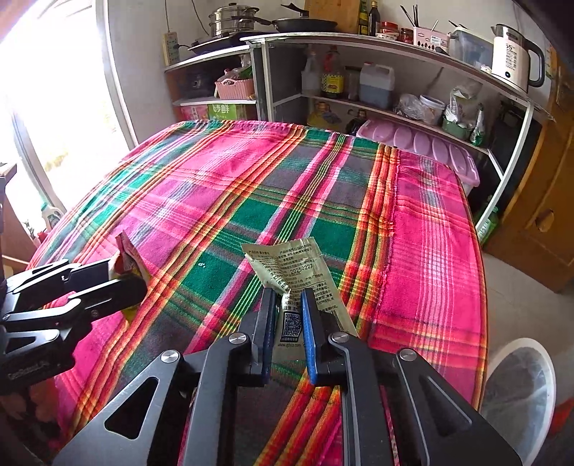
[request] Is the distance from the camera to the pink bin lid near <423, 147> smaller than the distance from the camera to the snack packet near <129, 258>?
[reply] No
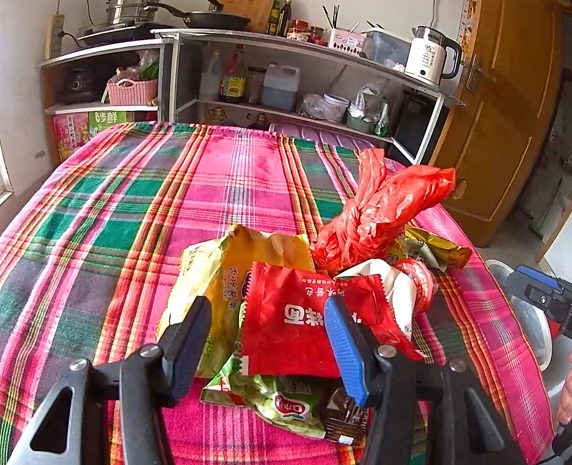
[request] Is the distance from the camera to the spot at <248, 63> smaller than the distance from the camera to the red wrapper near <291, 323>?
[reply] No
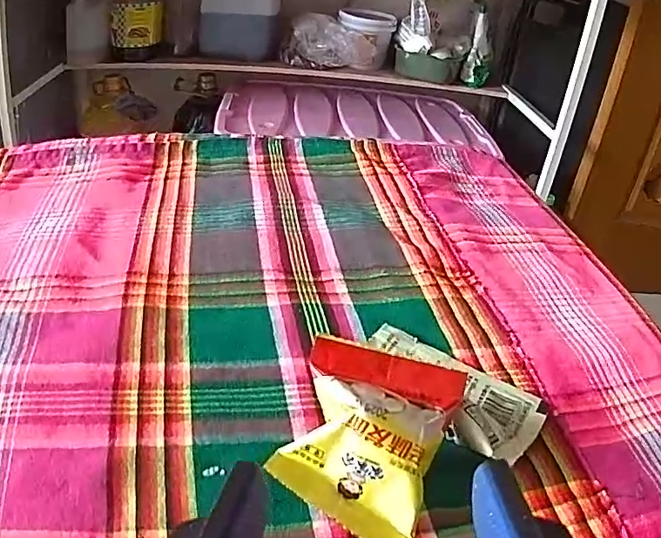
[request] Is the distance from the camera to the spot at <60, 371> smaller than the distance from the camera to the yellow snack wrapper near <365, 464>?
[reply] No
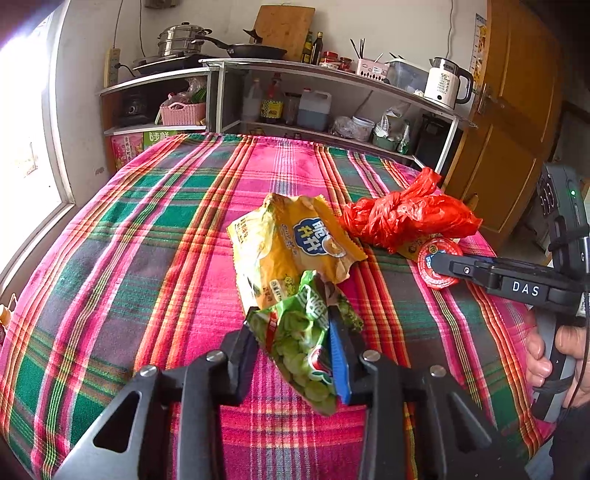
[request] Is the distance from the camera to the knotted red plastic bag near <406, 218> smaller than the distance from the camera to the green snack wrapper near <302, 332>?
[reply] No
